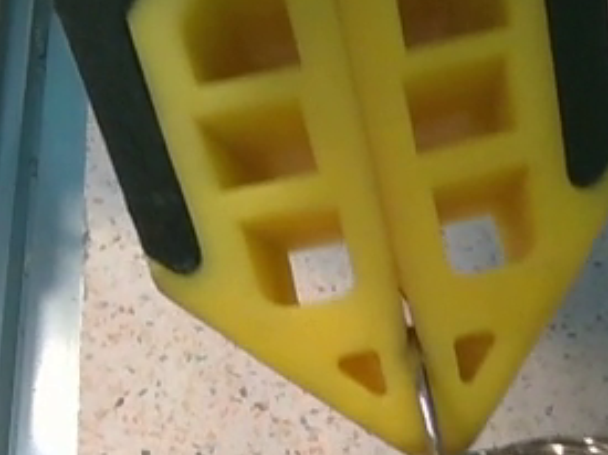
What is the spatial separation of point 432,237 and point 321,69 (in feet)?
0.066

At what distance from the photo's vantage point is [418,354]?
0.309 feet

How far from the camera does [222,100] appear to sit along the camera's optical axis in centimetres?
8.8

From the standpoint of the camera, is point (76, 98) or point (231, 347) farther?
point (76, 98)

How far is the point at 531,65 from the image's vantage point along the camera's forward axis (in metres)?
0.086

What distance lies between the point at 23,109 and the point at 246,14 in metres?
0.299

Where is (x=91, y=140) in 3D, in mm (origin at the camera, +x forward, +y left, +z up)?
(344, 80, 32)

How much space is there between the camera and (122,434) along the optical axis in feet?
0.866

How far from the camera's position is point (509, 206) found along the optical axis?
95 millimetres

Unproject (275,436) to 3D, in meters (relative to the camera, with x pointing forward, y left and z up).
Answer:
(0.261, 0.009, -0.064)

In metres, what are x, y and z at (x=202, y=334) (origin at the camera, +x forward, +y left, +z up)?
(0.285, 0.033, -0.035)

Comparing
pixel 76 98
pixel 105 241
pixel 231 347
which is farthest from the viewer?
pixel 76 98

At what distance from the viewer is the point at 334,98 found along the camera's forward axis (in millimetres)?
87

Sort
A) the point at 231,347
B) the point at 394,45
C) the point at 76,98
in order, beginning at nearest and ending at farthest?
the point at 394,45, the point at 231,347, the point at 76,98

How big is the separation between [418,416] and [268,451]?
0.170m

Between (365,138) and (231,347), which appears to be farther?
(231,347)

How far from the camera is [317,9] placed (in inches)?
3.38

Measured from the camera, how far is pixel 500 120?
9.1 cm

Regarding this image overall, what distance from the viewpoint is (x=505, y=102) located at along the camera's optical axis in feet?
0.292

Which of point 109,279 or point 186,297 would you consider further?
point 109,279

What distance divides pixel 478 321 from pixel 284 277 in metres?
0.023
